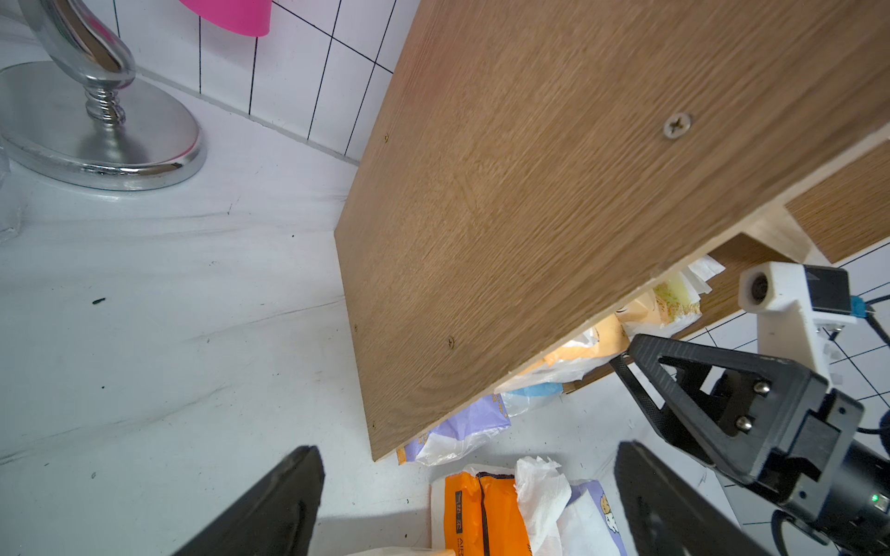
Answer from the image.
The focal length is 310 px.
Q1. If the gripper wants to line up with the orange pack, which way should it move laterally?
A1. right

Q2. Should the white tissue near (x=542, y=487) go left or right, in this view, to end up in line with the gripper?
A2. left

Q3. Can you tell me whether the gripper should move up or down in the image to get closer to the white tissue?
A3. down

